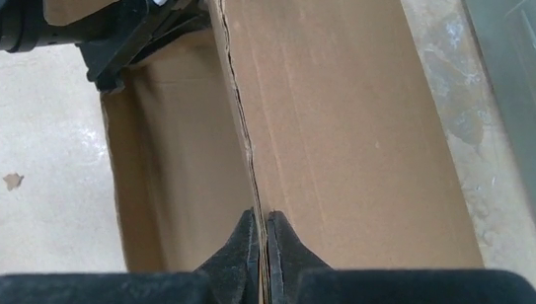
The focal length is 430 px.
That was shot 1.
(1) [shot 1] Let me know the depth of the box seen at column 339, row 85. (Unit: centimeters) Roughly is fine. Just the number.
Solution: 18
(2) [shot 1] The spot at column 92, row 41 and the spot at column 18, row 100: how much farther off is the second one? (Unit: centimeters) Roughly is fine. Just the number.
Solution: 16
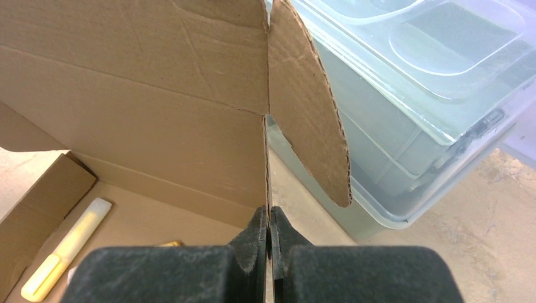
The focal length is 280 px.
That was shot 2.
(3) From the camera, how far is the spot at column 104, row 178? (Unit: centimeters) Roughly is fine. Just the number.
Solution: 34
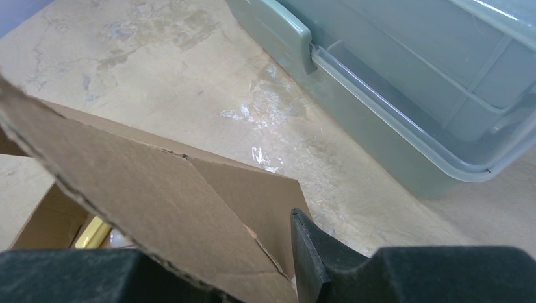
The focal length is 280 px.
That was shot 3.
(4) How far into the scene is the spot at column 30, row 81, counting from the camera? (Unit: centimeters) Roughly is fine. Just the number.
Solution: 51
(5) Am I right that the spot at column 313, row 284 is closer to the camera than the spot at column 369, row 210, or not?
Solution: yes
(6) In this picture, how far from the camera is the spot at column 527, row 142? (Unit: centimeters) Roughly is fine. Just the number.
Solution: 18
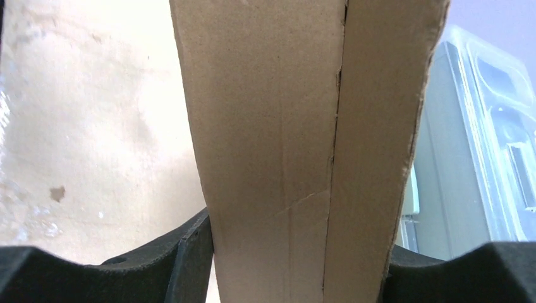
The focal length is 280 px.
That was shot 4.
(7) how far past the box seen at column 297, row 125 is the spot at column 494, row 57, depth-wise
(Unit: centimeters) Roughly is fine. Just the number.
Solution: 30
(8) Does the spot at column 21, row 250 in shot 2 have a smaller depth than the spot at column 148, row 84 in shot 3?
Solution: yes
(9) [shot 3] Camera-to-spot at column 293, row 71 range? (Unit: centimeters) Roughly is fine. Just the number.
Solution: 35
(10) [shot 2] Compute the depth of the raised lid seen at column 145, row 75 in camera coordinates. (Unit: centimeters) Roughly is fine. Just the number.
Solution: 12
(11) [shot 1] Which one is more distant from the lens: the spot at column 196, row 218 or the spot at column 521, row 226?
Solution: spot at column 521, row 226
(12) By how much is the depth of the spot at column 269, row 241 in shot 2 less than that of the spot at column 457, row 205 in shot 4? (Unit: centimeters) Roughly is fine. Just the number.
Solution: 22
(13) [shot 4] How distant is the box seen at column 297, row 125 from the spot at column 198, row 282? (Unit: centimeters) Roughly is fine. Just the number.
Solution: 7
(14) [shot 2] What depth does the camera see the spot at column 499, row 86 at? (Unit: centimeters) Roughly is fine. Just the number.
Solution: 18
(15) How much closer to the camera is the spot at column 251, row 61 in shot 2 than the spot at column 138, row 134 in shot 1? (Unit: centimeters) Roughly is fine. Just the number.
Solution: 19
